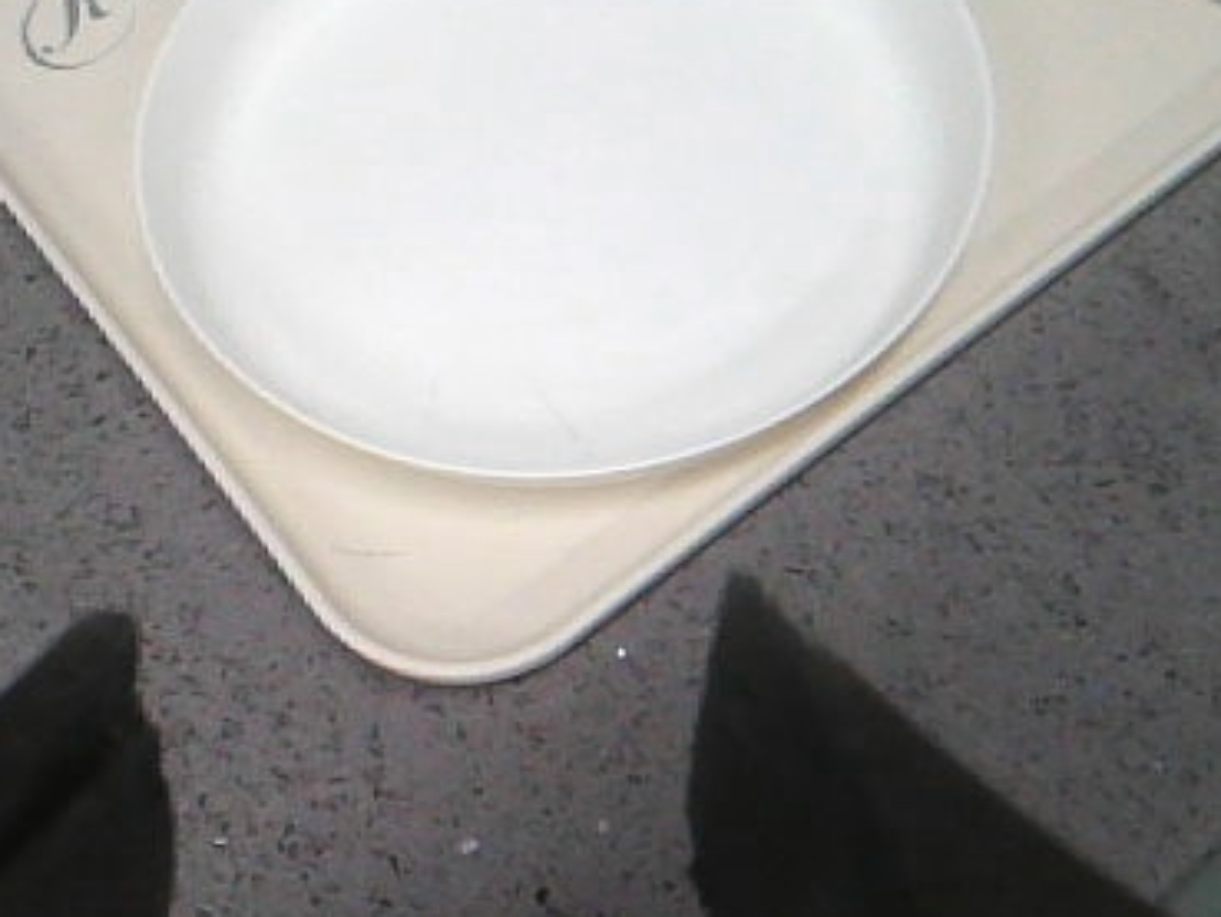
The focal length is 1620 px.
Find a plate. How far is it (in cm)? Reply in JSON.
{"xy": [567, 134], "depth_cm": 36.5}
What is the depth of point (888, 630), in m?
0.298
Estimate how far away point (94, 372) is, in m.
0.352
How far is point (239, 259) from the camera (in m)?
0.354
